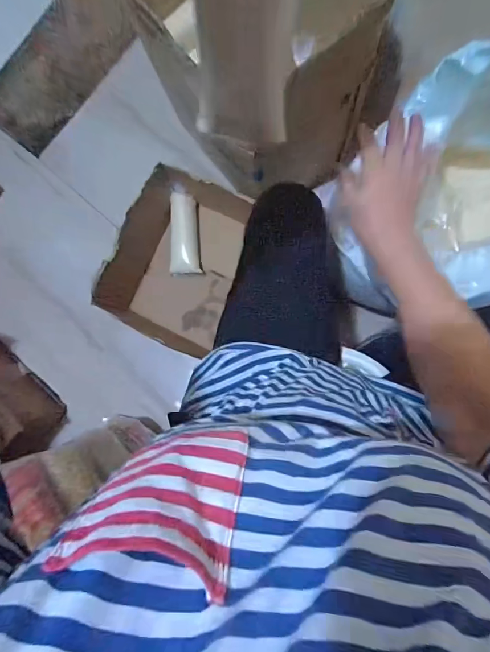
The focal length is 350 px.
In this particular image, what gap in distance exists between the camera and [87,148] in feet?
3.290

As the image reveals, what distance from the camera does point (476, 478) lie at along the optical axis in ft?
0.716

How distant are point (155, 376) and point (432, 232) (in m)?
0.712

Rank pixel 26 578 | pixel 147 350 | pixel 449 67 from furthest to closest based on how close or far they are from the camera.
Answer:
1. pixel 147 350
2. pixel 449 67
3. pixel 26 578

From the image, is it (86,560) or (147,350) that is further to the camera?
(147,350)

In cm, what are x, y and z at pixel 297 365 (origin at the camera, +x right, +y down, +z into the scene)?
(6.4, 4.8, 42.5)

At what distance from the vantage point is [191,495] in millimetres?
189

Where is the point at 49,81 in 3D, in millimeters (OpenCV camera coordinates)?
(-492, -618, 876)

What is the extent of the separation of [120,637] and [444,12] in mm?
857

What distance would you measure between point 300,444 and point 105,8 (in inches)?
45.53

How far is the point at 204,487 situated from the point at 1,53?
1.036 metres

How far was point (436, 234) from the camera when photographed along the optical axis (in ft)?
2.027

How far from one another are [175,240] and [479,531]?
31.68 inches

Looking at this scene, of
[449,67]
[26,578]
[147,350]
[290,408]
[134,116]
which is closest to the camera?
[26,578]

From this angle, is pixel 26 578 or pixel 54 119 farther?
pixel 54 119

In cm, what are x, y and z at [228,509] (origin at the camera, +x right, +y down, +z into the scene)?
(-0.9, 10.1, 19.1)

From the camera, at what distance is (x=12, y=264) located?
3.044 feet

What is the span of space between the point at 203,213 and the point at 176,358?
38.1 cm

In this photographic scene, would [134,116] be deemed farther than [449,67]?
Yes

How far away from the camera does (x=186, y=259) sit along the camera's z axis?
858mm

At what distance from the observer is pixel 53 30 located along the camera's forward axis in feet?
2.720

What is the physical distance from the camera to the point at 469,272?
45.0 cm

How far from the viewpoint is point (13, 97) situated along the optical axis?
2.718 feet
